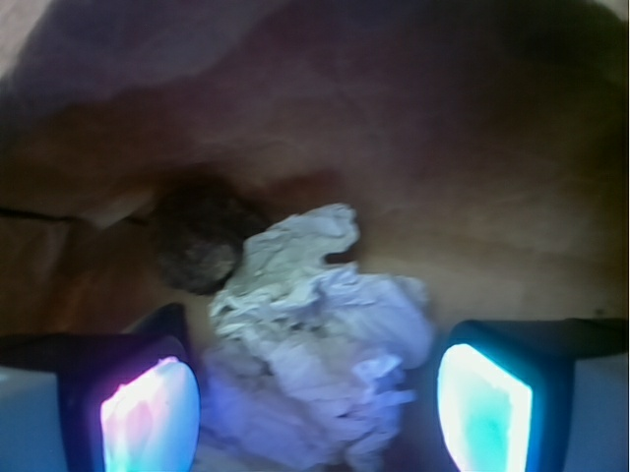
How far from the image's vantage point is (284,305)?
73 mm

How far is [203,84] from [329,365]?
6.6 centimetres

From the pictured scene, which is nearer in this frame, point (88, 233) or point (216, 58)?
point (216, 58)

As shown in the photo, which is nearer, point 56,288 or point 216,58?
point 216,58

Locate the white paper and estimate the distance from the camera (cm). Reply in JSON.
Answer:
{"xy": [315, 354], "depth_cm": 6.8}

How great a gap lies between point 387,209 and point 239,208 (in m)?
0.044

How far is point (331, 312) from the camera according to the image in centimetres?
7.2

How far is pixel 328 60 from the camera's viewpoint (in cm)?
6.7

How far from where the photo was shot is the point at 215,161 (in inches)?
3.46

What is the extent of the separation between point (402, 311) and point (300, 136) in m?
0.049

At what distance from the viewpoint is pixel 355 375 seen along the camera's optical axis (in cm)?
6.6

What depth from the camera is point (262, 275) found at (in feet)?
0.270

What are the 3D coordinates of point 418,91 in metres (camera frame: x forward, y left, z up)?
(0.071, -0.027, 0.033)

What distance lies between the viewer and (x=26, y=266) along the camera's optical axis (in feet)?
0.331

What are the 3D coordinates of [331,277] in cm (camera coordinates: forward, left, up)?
(7.4, -0.7, -0.8)

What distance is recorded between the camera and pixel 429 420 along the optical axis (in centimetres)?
8.7
